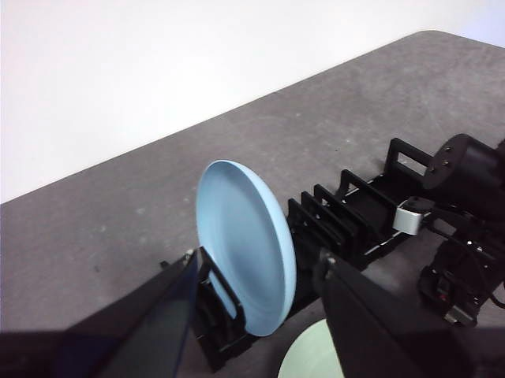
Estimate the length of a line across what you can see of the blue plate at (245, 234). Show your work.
Real span ≈ 19.4 cm
Edges: (209, 166), (287, 314)
Span in the image = √((287 − 209)² + (314 − 166)²) = 167 px
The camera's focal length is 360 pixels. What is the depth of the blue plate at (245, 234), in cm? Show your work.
Distance = focal length × real span / span in the image = 360 × 19.4 / 167 = 41.8 cm
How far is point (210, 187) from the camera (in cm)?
46.0
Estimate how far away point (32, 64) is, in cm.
62.6
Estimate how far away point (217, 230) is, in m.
0.481
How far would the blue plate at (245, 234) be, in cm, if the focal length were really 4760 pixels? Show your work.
Distance = focal length × real span / span in the image = 4760 × 19.4 / 167 = 553.0 cm
